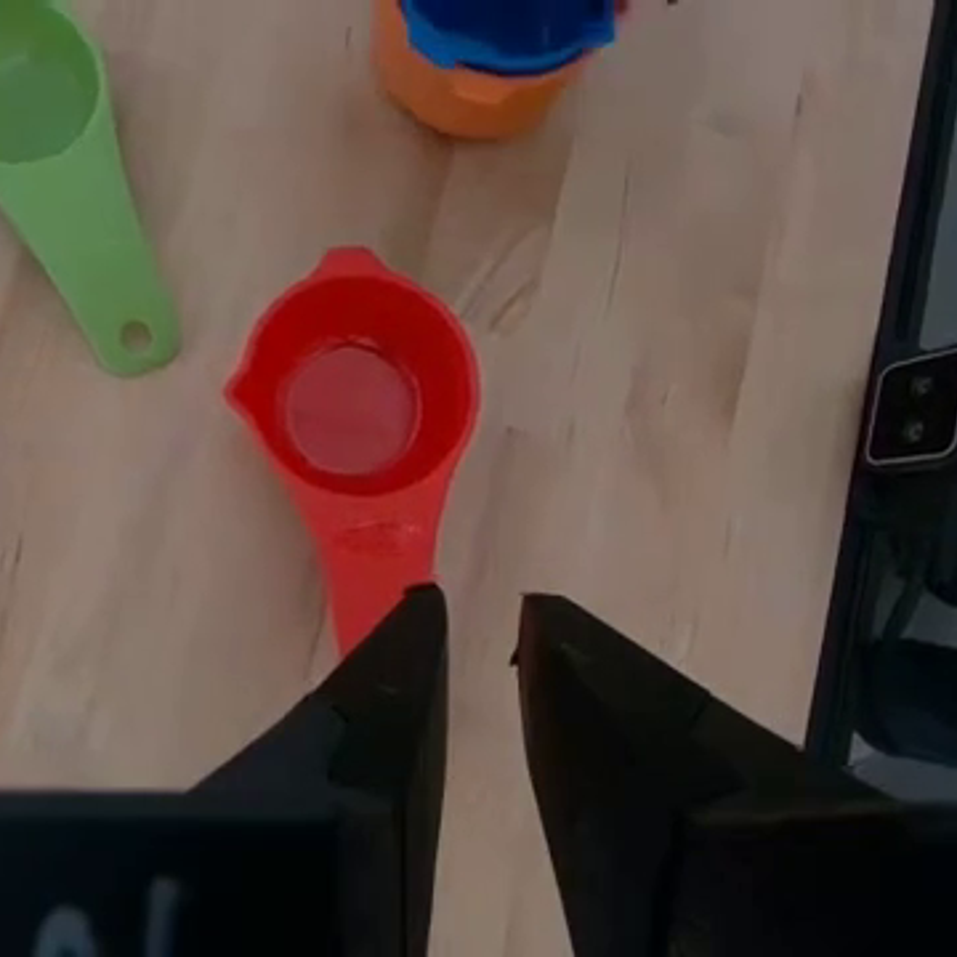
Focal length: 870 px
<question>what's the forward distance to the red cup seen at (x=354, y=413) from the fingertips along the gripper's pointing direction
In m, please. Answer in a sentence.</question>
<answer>The forward offset of the red cup seen at (x=354, y=413) from the gripper's fingertips along the gripper's pointing direction is 0.208 metres.</answer>
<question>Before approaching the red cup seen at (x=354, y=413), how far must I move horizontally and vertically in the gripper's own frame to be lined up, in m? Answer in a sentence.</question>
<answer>The sideways and vertical offset from the gripper's axis to the red cup seen at (x=354, y=413) is 0.034 metres to the left and 0.026 metres down.</answer>
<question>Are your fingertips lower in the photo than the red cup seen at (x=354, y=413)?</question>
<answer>Yes.</answer>
